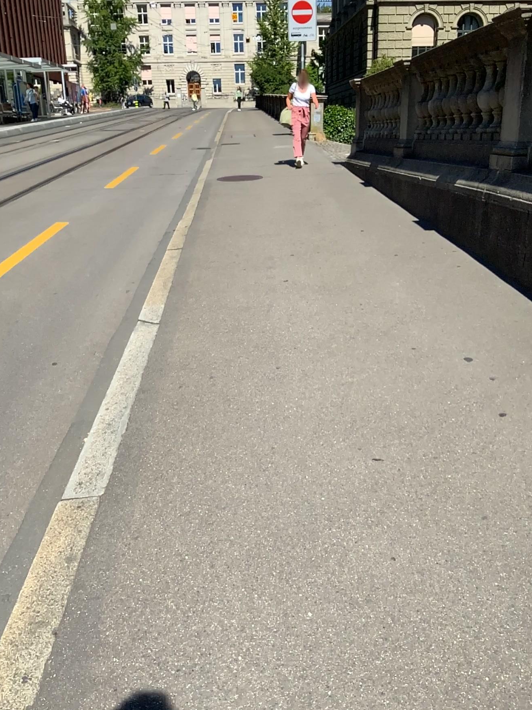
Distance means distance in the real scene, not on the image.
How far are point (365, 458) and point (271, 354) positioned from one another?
1070 millimetres

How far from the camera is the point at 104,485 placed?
93.2 inches

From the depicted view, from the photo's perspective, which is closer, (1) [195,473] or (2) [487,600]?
(2) [487,600]

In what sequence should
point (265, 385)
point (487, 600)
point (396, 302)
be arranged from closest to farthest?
point (487, 600) → point (265, 385) → point (396, 302)

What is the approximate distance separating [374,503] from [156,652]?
862 millimetres

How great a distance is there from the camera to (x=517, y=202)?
13.8ft

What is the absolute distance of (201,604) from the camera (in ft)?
5.89

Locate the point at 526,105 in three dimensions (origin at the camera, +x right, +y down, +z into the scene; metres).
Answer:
(1.85, -1.76, 4.55)

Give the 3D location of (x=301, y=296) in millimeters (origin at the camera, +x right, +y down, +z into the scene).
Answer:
(233, -375, 4177)

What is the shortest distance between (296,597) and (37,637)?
698 millimetres

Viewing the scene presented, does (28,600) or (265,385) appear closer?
(28,600)

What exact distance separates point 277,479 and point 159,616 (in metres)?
0.71

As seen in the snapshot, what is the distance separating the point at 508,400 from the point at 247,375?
1.20 m

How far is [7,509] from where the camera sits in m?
2.43

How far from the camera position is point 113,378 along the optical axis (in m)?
3.34

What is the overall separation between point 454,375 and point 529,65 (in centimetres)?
275

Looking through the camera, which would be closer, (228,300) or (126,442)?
(126,442)

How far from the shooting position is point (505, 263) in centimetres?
433

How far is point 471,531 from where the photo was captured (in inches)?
79.4

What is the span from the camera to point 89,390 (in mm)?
3329

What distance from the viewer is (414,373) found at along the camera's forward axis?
10.2 feet

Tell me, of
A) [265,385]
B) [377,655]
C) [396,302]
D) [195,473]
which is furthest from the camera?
[396,302]

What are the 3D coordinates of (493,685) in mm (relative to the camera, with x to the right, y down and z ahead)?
(526, 765, 1512)
